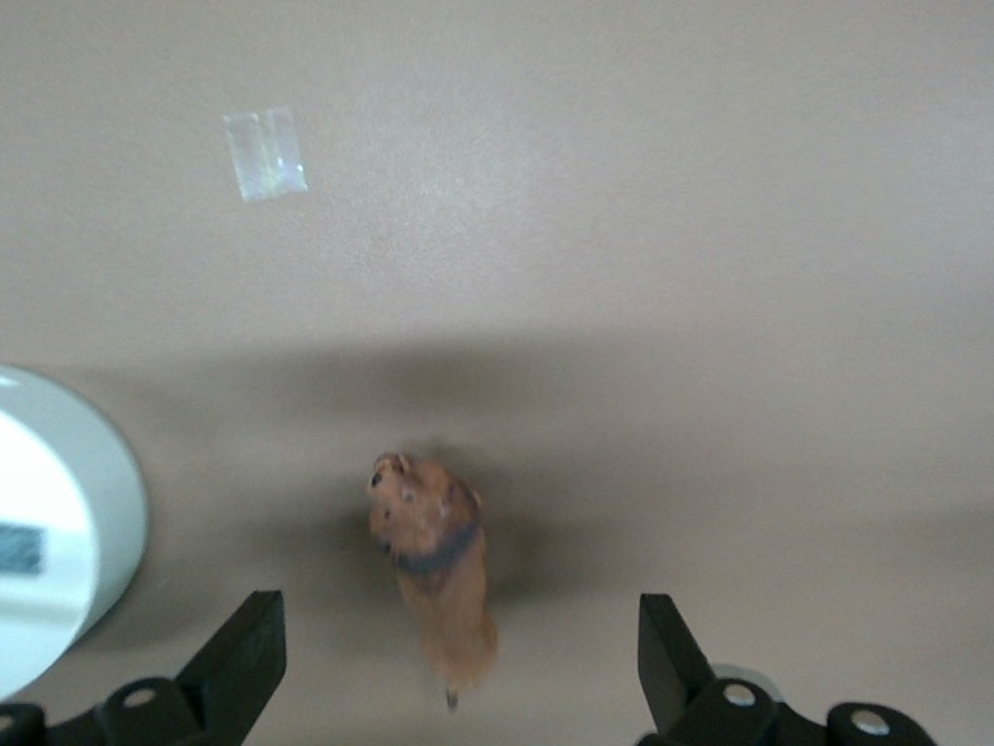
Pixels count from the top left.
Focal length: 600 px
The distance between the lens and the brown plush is 190 millimetres.
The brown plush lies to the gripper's left.
